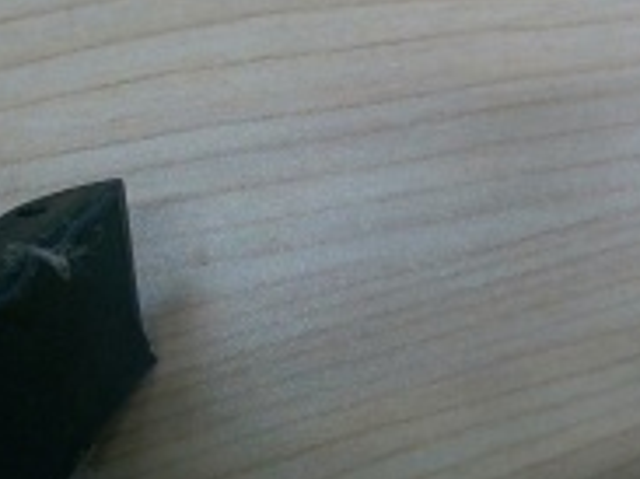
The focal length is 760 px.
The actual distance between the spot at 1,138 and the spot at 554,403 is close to nine centimetres.
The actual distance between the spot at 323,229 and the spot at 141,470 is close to four centimetres.
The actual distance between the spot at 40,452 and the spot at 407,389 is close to four centimetres.
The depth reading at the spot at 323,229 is eleven centimetres.
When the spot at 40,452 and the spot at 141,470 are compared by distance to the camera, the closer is the spot at 40,452.
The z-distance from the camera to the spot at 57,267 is eight centimetres.
